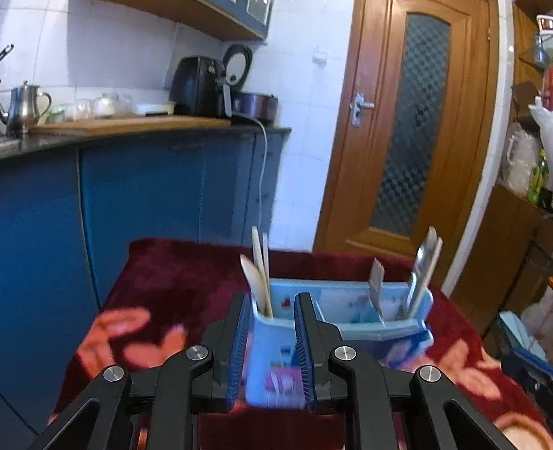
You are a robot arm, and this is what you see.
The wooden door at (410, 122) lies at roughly 50 inches from the camera.
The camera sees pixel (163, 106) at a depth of 36 inches.
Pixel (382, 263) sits 22 inches from the camera.
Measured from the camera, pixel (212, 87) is 42 inches away.
